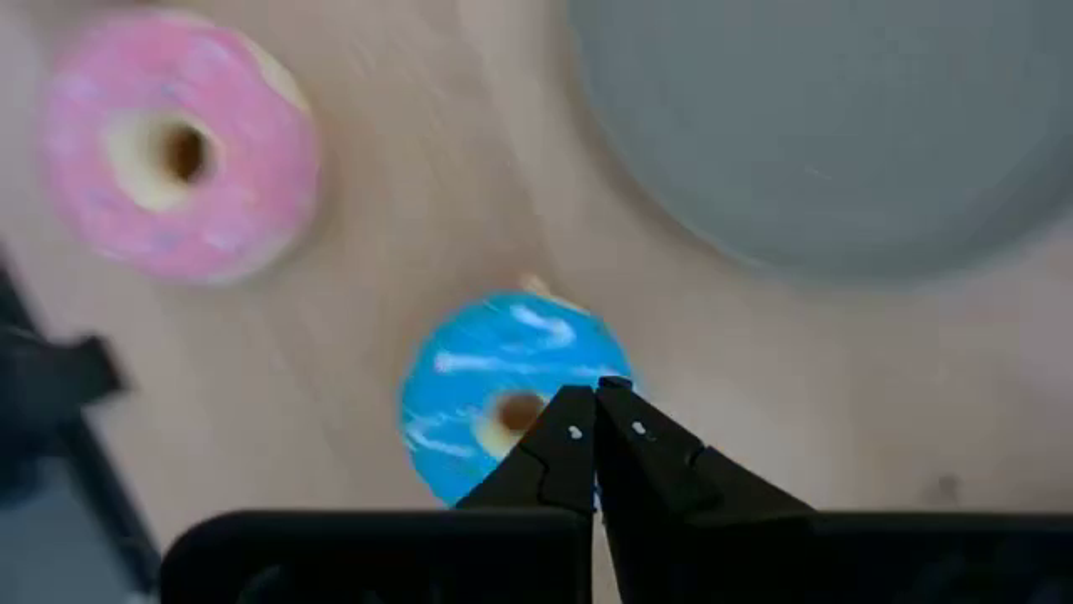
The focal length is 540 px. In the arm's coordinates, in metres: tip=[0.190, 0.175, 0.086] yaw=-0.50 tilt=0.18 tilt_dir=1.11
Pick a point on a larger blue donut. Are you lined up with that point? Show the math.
Larger blue donut: pixel (520, 344)
Spot straight below the gripper: (574, 320)
Gap right in the image ≈ -0.018 m
Gap up in the image ≈ -0.007 m
Image right, in the arm's axes = (cos(yaw), sin(yaw)) = (cos(-0.50), sin(-0.50)) = (0.878, -0.479)
Image up, in the arm's axes = (-sin(yaw), cos(yaw)) = (0.479, 0.878)
Move = gap right × image right + gap up × image up = -0.018 × (0.878, -0.479) + (-0.007) × (0.479, 0.878) = (-0.019, 0.002) m
New position = tip + move = (0.190, 0.175) + (-0.019, 0.002) = (0.171, 0.177) m
Distance to move = √((-0.019)² + 0.002²) = 0.019 m
Lined up (within 0.02 m)? 0.019 < 0.02, so yes
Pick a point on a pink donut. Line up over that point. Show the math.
Pink donut: pixel (185, 150)
Spot straight below the gripper: (574, 320)
Gap right in the image ≈ -0.130 m
Gap up in the image ≈ 0.055 m
Image right, in the arm's axes = (cos(yaw), sin(yaw)) = (cos(-0.50), sin(-0.50)) = (0.878, -0.479)
Image up, in the arm's axes = (-sin(yaw), cos(yaw)) = (0.479, 0.878)
Move = gap right × image right + gap up × image up = -0.130 × (0.878, -0.479) + 0.055 × (0.479, 0.878) = (-0.088, 0.111) m
New position = tip + move = (0.190, 0.175) + (-0.088, 0.111) = (0.102, 0.286) m
Distance to move = √((-0.088)² + 0.111²) = 0.142 m
Lined up before moving (within 0.02 m)? 0.142 ≥ 0.02, so no
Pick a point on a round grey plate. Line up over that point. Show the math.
Round grey plate: pixel (840, 128)
Spot straight below the gripper: (574, 320)
Gap right in the image ≈ 0.089 m
Gap up in the image ≈ 0.063 m
Image right, in the arm's axes = (cos(yaw), sin(yaw)) = (cos(-0.50), sin(-0.50)) = (0.878, -0.479)
Image up, in the arm's axes = (-sin(yaw), cos(yaw)) = (0.479, 0.878)
Move = gap right × image right + gap up × image up = 0.089 × (0.878, -0.479) + 0.063 × (0.479, 0.878) = (0.108, 0.013) m
New position = tip + move = (0.190, 0.175) + (0.108, 0.013) = (0.298, 0.188) m
Distance to move = √(0.108² + 0.013²) = 0.109 m
Lined up before moving (within 0.02 m)? 0.109 ≥ 0.02, so no
